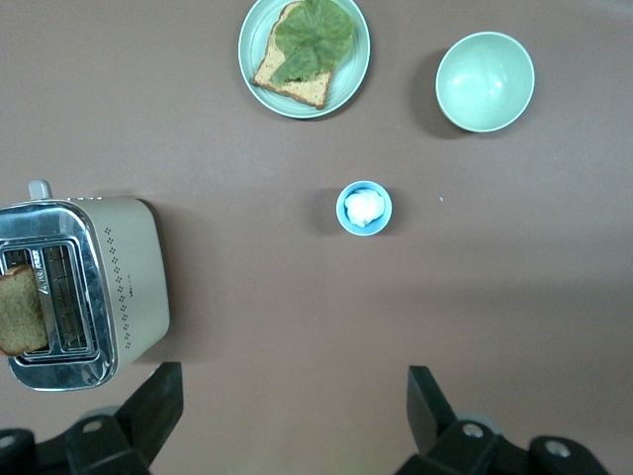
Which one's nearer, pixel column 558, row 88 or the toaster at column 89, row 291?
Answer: the toaster at column 89, row 291
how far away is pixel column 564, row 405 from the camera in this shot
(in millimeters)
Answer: about 637 millimeters
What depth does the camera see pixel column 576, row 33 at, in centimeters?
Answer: about 56.4 centimeters
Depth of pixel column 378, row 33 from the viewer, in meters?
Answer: about 0.584 meters
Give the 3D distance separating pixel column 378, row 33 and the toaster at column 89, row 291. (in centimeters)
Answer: about 55.1 centimeters
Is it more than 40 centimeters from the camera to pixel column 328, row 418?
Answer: yes
